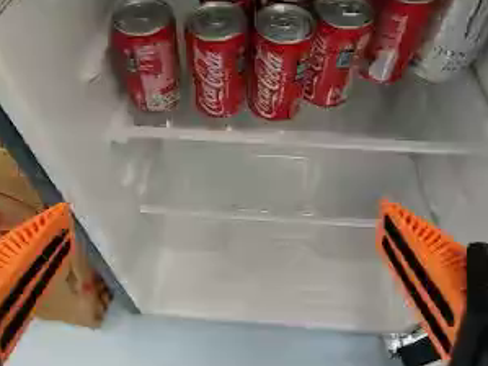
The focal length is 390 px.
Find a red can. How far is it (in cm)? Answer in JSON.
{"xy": [142, 22], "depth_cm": 33.6}
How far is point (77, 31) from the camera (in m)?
0.311
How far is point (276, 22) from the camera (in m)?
0.336
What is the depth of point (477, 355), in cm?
11.2
